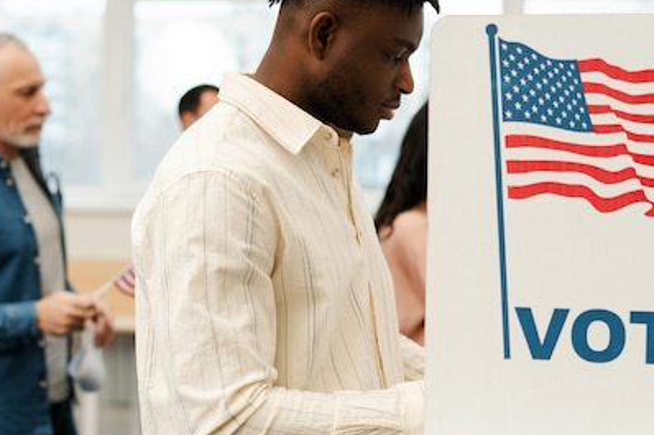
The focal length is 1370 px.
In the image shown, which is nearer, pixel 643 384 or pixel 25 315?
pixel 643 384

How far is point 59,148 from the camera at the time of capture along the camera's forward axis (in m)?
6.82

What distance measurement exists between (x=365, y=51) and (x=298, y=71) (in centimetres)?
9

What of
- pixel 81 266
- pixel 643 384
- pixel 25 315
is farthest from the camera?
pixel 81 266

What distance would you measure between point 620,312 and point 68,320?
5.79 feet

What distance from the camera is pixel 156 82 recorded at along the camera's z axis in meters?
6.65

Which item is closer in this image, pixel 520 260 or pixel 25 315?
pixel 520 260

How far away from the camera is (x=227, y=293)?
142 cm

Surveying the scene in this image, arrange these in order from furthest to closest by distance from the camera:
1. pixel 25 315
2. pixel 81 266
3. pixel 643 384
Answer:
pixel 81 266, pixel 25 315, pixel 643 384

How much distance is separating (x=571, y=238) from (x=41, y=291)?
1921 mm

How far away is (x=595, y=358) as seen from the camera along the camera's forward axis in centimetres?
137

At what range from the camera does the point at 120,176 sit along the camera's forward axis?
21.9 feet

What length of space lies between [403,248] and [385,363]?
157 centimetres

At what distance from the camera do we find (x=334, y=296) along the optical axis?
1539 mm

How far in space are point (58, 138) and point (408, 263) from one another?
394cm

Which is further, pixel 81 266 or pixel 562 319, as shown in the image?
pixel 81 266

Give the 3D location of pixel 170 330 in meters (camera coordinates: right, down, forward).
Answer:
(-0.16, 0.12, 1.44)

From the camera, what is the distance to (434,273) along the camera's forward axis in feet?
4.58

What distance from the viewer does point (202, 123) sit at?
156 cm

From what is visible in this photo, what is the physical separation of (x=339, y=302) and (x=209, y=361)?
0.20 meters

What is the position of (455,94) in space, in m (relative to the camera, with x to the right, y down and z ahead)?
(0.13, -0.13, 1.40)

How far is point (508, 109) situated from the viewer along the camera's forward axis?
4.57ft

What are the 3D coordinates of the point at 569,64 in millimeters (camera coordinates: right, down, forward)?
(246, -155, 1384)
